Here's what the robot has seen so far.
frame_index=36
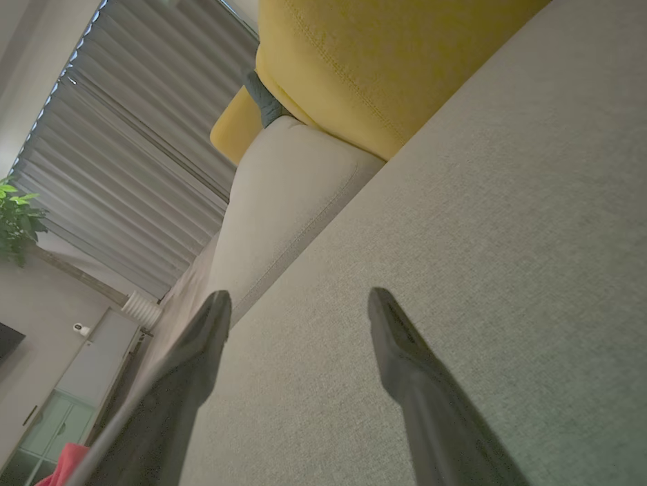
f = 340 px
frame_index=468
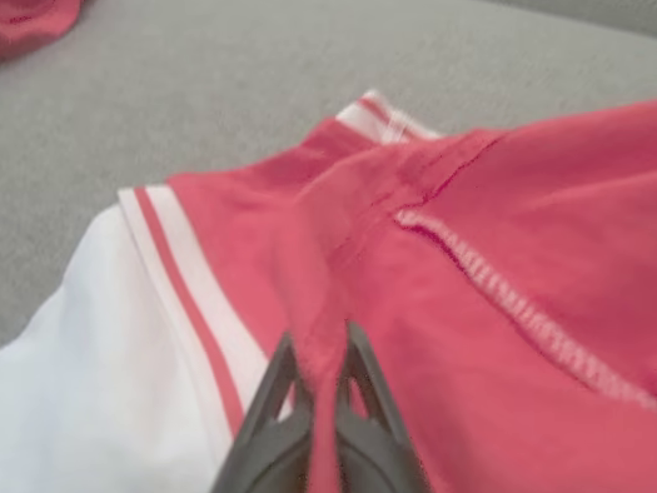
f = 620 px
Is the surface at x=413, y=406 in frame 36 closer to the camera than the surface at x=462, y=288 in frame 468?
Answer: Yep
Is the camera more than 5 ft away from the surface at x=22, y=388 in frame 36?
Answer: Yep
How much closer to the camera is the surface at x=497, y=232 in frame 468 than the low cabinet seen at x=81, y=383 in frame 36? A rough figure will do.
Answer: 7 ft
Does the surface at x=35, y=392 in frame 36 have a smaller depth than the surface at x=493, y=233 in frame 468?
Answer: Nope
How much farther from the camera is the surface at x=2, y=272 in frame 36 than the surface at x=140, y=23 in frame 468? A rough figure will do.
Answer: 8 ft
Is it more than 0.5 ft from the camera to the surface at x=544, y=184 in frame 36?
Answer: Yep
